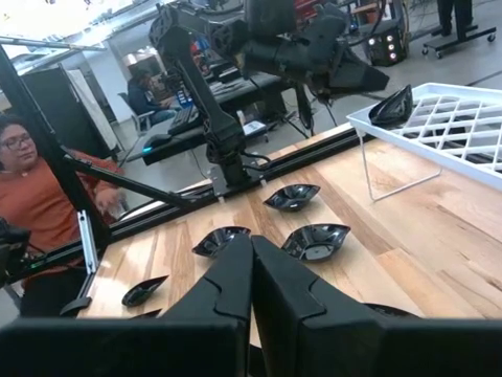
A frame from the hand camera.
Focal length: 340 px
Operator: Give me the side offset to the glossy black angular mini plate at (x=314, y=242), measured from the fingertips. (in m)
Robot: Centering the tool tip on the glossy black angular mini plate at (x=314, y=242) calls for a sideways translation of 0.134 metres to the right.
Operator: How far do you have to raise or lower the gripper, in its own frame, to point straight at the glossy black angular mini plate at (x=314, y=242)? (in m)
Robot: For the arm to point straight at the glossy black angular mini plate at (x=314, y=242), its up/down shift in the gripper frame is 0.200 metres down.
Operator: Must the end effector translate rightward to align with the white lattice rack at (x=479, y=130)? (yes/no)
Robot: Yes
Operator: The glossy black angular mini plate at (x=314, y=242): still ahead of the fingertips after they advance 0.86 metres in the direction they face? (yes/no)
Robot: No
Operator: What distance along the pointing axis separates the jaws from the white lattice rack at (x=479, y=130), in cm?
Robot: Along where the gripper points, the separation between its tips and the white lattice rack at (x=479, y=130) is 26.4 centimetres.
